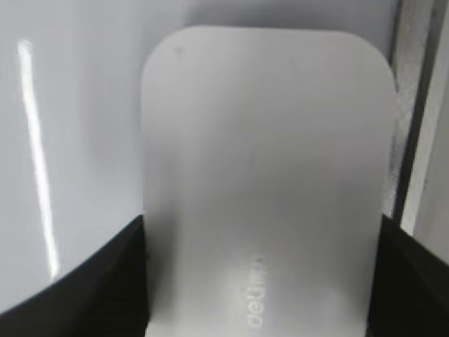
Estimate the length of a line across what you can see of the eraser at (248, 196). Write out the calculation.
Real size ≈ 6.0 cm
Endpoints: (147, 196), (382, 196)
Size in pixels = 382 − 147 = 235 px
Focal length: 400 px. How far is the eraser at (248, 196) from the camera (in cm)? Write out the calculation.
Depth = focal length × real size ÷ size in pixels = 400 × 6.0 ÷ 235 = 10.2 cm
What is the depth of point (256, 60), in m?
0.093
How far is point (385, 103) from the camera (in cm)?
9.5
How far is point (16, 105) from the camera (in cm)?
15.0
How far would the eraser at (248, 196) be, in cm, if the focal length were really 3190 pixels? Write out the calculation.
Depth = focal length × real size ÷ size in pixels = 3190 × 6.0 ÷ 235 = 81.4 cm
